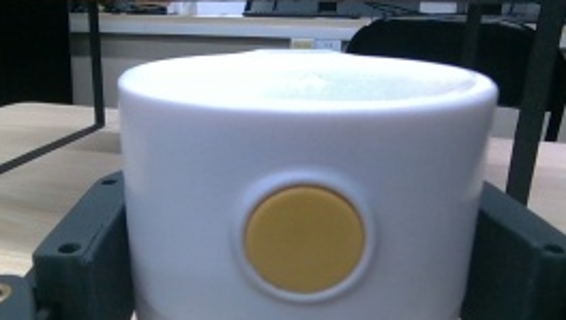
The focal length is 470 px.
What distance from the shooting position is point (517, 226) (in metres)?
0.078

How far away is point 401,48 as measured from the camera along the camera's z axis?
0.966 meters

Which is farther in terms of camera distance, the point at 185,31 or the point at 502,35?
the point at 185,31

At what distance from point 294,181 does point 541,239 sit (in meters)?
0.042

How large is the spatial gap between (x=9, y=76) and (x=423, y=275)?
5.295 ft

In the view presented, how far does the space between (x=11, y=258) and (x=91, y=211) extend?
0.724 feet

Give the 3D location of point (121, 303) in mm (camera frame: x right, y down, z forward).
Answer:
(-28, 25, 79)

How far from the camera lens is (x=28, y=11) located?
4.460ft

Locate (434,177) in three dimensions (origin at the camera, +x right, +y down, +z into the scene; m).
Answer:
(0.020, 0.002, 0.063)

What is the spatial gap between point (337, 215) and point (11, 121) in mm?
627

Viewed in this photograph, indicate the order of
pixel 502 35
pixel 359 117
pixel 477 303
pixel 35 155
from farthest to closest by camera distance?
pixel 502 35, pixel 35 155, pixel 477 303, pixel 359 117

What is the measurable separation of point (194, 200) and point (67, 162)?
413 mm

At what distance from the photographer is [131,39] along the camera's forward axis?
164.2 centimetres

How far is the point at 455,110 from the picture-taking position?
0.062 m

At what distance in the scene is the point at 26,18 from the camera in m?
1.362

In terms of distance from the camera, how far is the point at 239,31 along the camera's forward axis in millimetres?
1555

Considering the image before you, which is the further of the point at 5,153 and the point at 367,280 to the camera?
the point at 5,153

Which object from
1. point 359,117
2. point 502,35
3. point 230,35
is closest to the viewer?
point 359,117

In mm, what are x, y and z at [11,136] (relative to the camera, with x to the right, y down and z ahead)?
(-308, -27, 506)

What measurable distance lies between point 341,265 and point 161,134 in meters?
0.029

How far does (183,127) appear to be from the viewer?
6.0 centimetres

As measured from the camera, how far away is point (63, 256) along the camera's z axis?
6.6 centimetres

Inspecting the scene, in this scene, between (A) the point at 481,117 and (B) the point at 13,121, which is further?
(B) the point at 13,121
